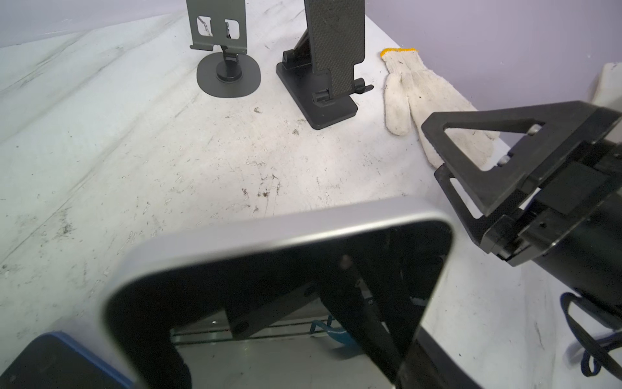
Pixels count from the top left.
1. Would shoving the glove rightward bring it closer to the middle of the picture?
No
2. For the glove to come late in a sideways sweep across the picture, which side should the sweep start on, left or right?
Left
